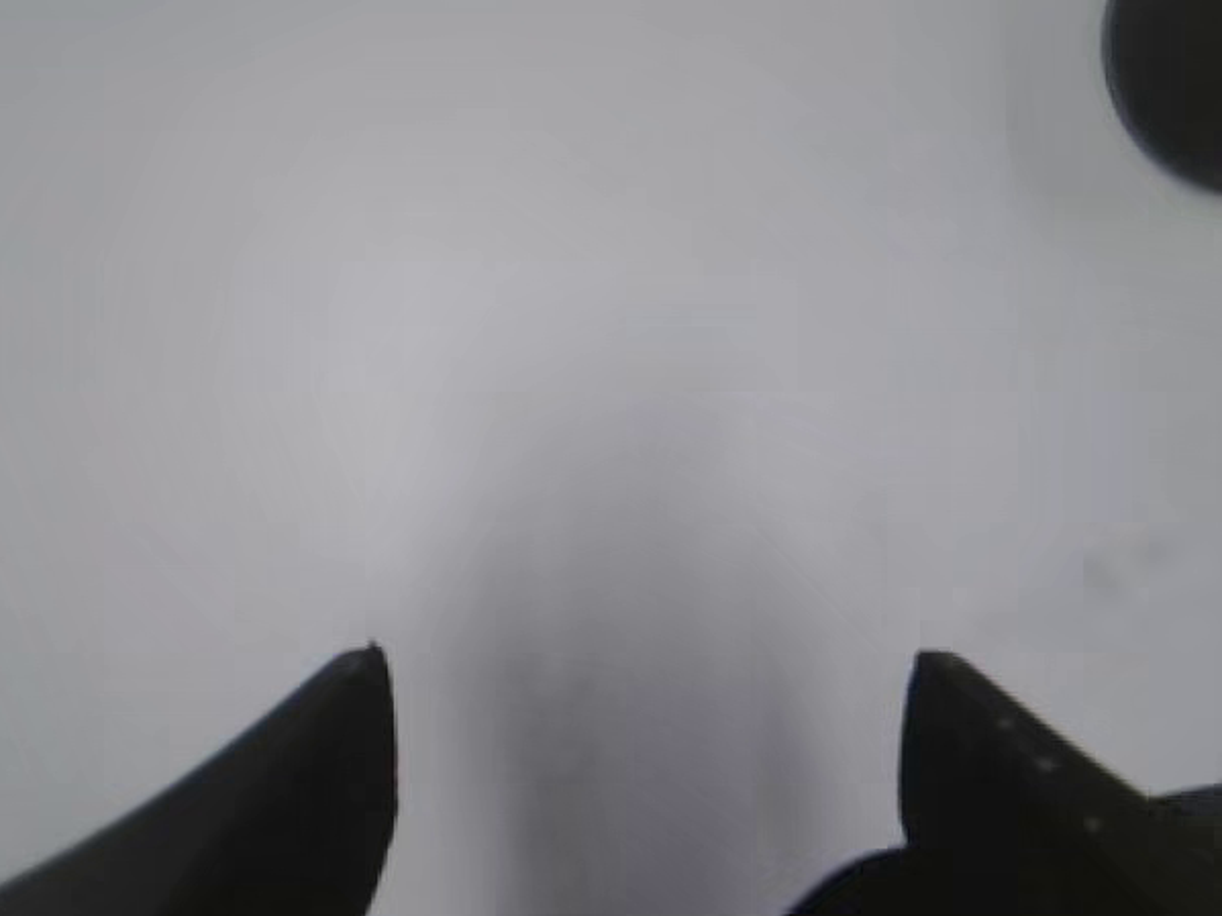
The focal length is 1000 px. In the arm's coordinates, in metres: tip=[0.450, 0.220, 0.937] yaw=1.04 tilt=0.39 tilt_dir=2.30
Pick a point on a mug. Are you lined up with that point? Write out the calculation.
Mug: at (1198, 84)
Going straight down, the gripper lands at: (567, 576)
Offset right in the picture ~ 0.182 m
Offset up in the picture ~ 0.145 m
Picture right, in the arm's axes = (cos(yaw), sin(yaw)) = (cos(1.04), sin(1.04)) = (0.506, 0.862)
Picture up, in the arm's axes = (-sin(yaw), cos(yaw)) = (-0.862, 0.506)
Move = offset right * picture right + offset up * picture up = 0.182 * (0.506, 0.862) + 0.145 * (-0.862, 0.506) = (-0.033, 0.230) m
Target = tip + move = (0.450, 0.220) + (-0.033, 0.230) = (0.417, 0.450) m
Distance to move = sqrt((-0.033)**2 + 0.230**2) = 0.232 m
Lined up (within 0.02 m)? 0.232 >= 0.02, so no
